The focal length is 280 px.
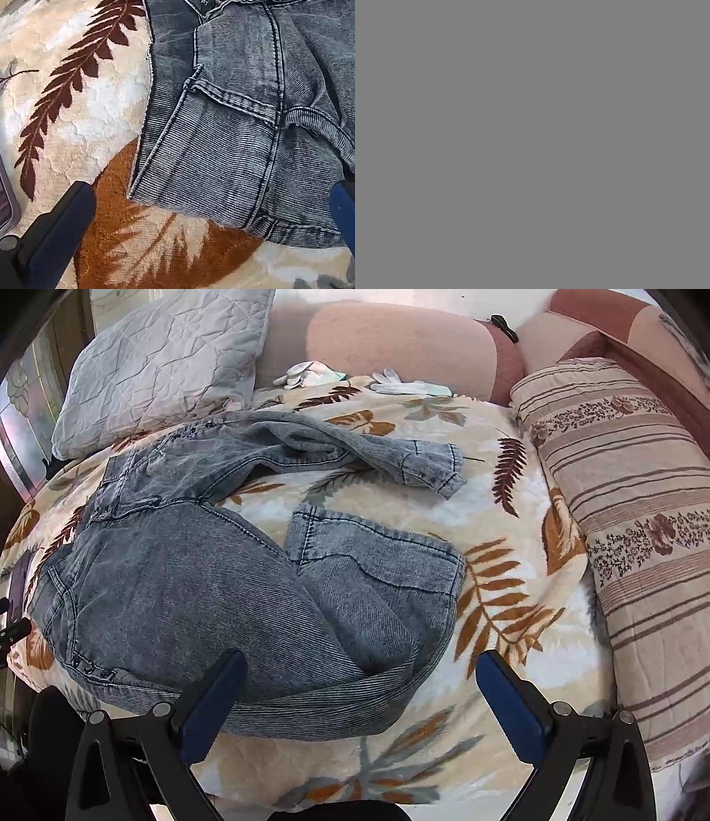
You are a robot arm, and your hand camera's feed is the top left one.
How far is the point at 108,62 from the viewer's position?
0.735ft

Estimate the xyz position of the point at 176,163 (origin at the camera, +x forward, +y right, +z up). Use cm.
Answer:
(15.1, -0.1, -1.0)

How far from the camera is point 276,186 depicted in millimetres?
149

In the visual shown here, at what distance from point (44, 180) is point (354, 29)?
0.928 feet

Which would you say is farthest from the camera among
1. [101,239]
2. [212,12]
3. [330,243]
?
[212,12]

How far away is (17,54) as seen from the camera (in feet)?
0.823

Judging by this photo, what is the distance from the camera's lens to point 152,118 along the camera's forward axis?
0.520 ft

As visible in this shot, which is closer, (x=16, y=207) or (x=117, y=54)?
(x=16, y=207)

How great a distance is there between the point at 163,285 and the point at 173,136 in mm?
101

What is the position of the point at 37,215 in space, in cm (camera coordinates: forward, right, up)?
(18.6, -10.5, -5.6)

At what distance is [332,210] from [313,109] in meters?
0.076

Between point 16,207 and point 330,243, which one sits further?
point 16,207

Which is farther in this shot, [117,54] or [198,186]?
[117,54]

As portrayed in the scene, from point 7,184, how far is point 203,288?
164 millimetres

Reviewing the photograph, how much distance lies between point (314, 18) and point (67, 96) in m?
0.215

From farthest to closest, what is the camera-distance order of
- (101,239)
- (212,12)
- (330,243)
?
(212,12), (101,239), (330,243)

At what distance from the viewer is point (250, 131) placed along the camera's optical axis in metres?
0.159

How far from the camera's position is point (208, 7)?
213mm

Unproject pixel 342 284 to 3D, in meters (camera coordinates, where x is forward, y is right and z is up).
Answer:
(0.151, 0.108, -0.103)

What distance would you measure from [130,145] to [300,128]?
11.3 centimetres

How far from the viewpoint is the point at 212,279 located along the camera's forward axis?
16.7 centimetres

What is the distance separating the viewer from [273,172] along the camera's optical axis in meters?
0.151

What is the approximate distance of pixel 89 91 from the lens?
21.4 centimetres
